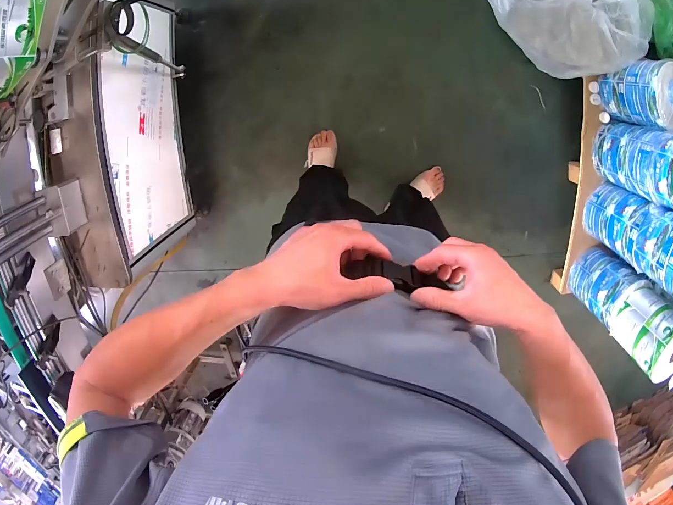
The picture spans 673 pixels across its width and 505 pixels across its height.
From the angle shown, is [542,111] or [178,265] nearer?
[542,111]

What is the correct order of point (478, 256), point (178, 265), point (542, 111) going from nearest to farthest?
point (478, 256) → point (542, 111) → point (178, 265)

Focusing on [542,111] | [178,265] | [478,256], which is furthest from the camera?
[178,265]

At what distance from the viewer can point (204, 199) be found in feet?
4.89

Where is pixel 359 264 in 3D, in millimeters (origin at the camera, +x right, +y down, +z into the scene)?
(26, 13, 370)

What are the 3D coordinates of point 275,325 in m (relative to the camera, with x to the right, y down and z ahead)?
(-0.068, 0.080, 0.364)

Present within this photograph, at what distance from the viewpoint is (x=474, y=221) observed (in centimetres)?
144.9

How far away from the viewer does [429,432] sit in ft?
0.58

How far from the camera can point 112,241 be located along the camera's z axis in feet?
2.78

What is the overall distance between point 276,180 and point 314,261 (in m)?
1.18

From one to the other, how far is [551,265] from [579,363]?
4.864 ft

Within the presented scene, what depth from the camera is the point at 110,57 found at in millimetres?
725

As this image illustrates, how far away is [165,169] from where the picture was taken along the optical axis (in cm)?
112.6

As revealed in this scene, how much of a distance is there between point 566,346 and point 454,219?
4.088 feet

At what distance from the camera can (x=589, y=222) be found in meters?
1.22

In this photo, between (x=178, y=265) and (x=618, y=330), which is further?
(x=178, y=265)

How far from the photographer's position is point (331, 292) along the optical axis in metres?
0.32

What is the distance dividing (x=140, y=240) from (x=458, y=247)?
1.00 meters

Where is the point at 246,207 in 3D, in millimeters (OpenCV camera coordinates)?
(-406, -200, 1468)

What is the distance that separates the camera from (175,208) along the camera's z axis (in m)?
1.21

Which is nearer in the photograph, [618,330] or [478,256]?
[478,256]

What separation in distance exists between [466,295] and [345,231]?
5.50 inches

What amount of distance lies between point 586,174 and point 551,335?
1.33 metres
